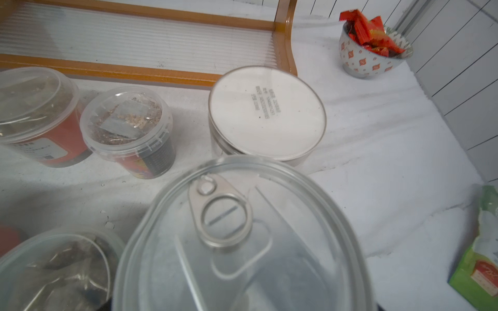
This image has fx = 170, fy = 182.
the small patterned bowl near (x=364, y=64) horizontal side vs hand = right
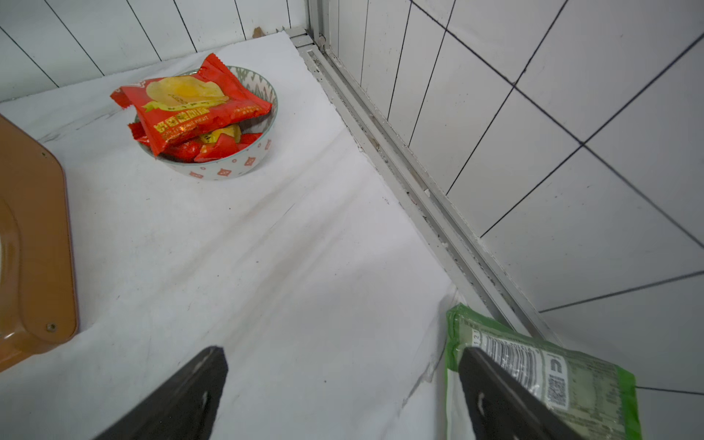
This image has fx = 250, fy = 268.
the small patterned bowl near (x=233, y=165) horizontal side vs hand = left
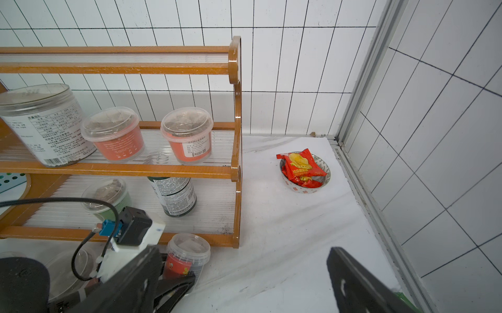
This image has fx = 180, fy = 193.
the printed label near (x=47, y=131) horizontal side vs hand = left
